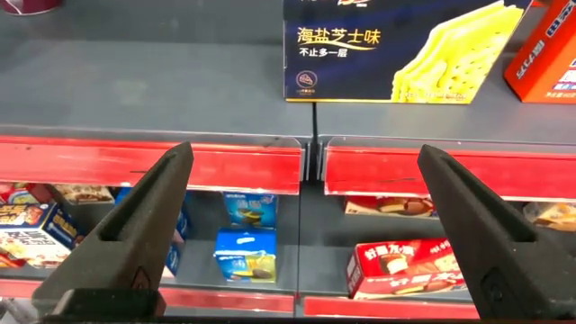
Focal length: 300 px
### Width of the dark blue cracker box at column 245, row 253 please.
9.6cm

### Which object has the greater depth, the dark blue cracker box at column 245, row 253 or the red edge strip at column 320, row 306?
The red edge strip

### Please give distance of the dark blue cracker box at column 245, row 253 from the red edge strip at column 320, row 306.
19.2cm

